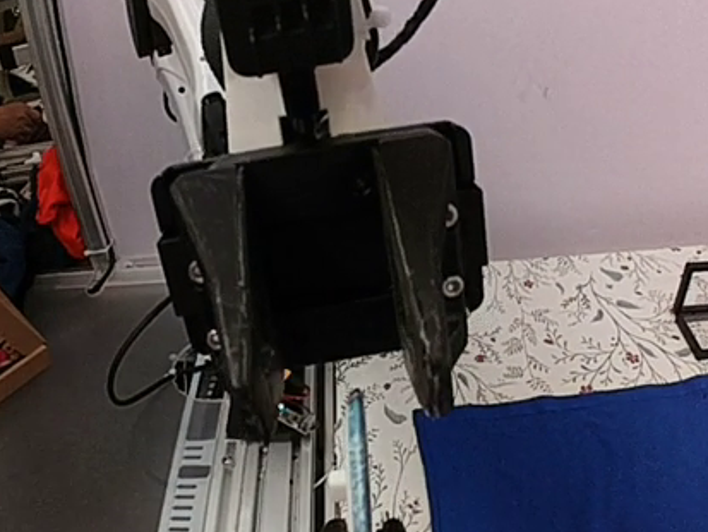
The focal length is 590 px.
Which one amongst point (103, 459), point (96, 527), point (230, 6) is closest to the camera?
point (230, 6)

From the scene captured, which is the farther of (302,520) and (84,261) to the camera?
(84,261)

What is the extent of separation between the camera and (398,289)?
127 millimetres

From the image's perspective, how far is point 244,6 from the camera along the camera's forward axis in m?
0.139

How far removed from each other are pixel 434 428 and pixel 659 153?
49.2cm

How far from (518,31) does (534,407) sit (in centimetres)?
41.5

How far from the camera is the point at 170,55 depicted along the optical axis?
45.4 centimetres

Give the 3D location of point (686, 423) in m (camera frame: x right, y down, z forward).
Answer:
(0.317, 0.153, 0.485)

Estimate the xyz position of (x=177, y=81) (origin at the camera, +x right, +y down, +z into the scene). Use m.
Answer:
(-0.149, -0.154, 0.459)

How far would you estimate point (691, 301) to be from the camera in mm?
628

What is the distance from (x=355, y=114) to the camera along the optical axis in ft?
0.734

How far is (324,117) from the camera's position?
0.223 meters

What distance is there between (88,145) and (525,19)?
1.809ft

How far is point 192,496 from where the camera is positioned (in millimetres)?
467

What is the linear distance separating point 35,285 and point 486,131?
64.1 centimetres

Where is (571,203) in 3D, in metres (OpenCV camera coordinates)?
(0.294, -0.083, 0.750)

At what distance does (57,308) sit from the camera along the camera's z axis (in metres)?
0.693

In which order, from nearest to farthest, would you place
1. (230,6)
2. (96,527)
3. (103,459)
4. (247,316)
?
(247,316), (230,6), (96,527), (103,459)

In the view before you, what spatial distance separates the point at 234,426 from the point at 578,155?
53.1 cm

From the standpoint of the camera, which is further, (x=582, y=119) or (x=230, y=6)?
(x=582, y=119)

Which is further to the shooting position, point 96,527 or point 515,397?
point 515,397

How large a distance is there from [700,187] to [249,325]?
2.707ft

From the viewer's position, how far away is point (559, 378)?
55.4 centimetres
